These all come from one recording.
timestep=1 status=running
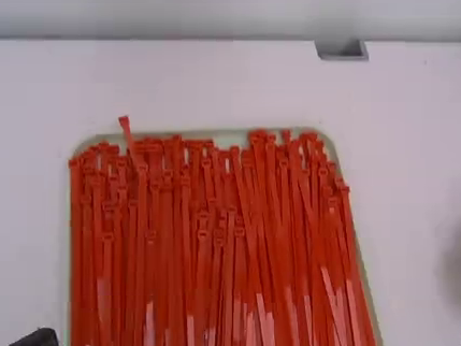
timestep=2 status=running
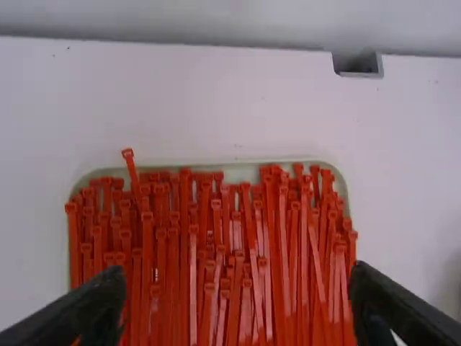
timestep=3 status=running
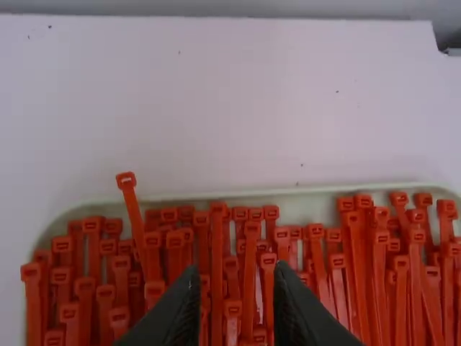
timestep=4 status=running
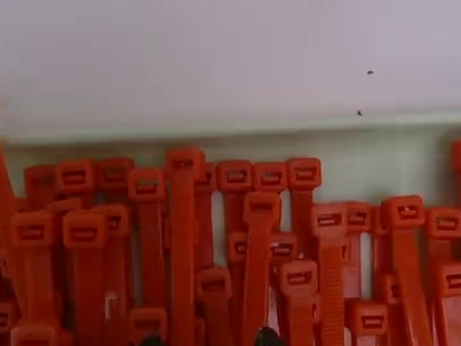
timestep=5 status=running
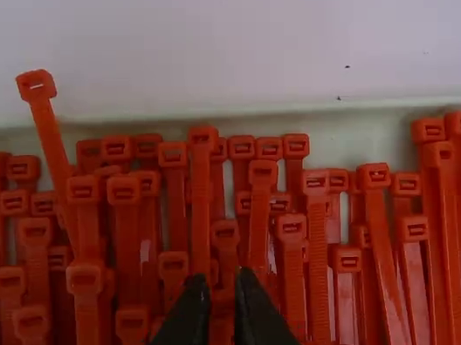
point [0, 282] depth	100 mm
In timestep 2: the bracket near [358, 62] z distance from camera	354 mm
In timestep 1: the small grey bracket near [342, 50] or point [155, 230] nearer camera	point [155, 230]
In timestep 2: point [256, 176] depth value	279 mm
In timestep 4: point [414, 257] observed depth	114 mm
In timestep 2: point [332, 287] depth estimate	270 mm
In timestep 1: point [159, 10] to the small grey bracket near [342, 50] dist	228 mm
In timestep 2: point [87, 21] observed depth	279 mm
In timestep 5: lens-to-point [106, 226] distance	104 mm
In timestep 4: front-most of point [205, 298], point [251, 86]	point [205, 298]
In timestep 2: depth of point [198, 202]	262 mm
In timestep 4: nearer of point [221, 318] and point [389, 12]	point [221, 318]
